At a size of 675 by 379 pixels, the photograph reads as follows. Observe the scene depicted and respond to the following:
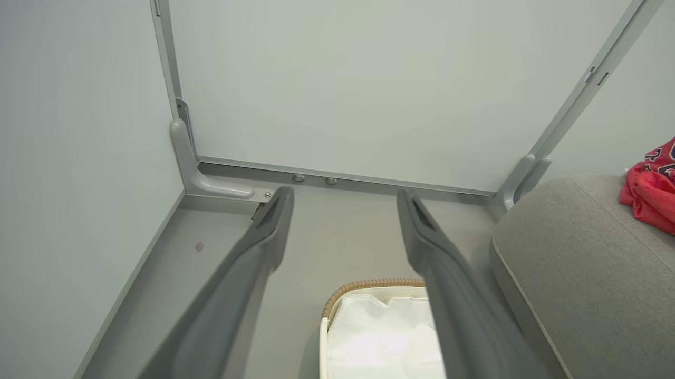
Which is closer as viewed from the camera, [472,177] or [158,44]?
[158,44]

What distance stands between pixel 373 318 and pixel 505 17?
66.9 centimetres

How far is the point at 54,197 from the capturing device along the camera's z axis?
0.860ft

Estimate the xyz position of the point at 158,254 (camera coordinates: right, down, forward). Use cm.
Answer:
(-39.5, 16.3, 55.3)

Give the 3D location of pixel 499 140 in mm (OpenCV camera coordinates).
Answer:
(463, -116, 732)

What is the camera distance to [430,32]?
545 mm

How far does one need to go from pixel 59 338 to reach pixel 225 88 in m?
0.52

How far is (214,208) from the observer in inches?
26.55

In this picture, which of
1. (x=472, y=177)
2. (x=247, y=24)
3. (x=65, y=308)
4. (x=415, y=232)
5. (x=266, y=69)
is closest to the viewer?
(x=415, y=232)

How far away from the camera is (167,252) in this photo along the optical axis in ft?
1.84

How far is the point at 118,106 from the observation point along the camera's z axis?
0.35m

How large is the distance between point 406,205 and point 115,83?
0.43 metres

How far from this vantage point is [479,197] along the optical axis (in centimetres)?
94.8

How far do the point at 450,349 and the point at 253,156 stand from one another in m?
0.71

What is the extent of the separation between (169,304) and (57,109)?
39.0cm

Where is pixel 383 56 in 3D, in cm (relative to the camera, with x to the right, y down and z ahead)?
(10.1, -27.8, 57.1)

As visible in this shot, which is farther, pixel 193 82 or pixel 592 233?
pixel 193 82

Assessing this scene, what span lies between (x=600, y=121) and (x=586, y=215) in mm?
485

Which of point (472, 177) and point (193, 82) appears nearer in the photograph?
point (193, 82)

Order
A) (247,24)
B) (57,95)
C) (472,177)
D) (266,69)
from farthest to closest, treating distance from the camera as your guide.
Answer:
(472,177)
(266,69)
(247,24)
(57,95)

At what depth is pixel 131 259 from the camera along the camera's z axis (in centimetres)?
41.9

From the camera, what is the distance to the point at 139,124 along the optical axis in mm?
399

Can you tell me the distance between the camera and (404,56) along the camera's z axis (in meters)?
0.57
